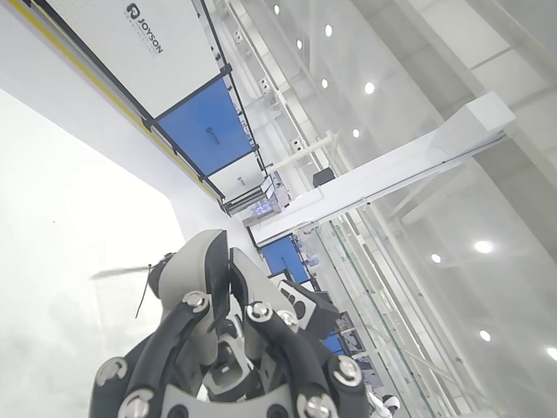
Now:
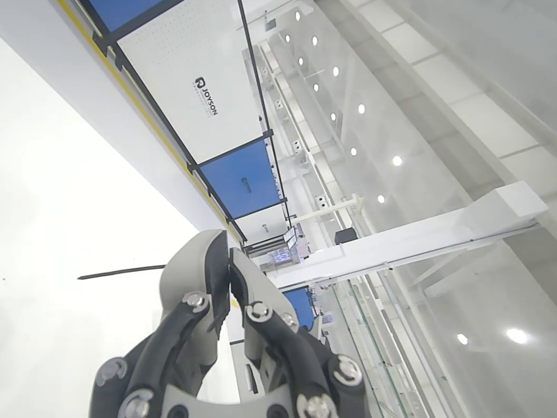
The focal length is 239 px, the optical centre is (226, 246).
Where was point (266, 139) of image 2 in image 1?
[226, 79]
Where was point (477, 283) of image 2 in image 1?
[450, 204]
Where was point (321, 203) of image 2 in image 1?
[297, 146]
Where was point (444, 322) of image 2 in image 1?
[419, 246]
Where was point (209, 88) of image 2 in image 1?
[146, 17]
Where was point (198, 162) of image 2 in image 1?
[154, 115]
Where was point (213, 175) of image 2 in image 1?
[175, 129]
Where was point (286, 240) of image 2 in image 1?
[264, 190]
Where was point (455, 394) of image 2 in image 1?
[433, 309]
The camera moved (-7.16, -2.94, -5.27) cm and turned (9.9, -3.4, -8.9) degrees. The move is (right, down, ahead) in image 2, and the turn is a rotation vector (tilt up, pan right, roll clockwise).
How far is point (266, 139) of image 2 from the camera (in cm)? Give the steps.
Same point in image 1: (226, 79)
Lens distortion: small
With the camera's turn undone = (226, 79) rotated by (-9.9, 3.4, 8.9) degrees = (260, 136)
Disparity in x = 260 - 266 = -6 px, too small to triangulate
Depth by eye ≈ 227.0 cm
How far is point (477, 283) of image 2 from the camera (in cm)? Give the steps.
Same point in image 1: (450, 204)
Lens distortion: too large to triangulate
Depth by eye ≈ 298.1 cm
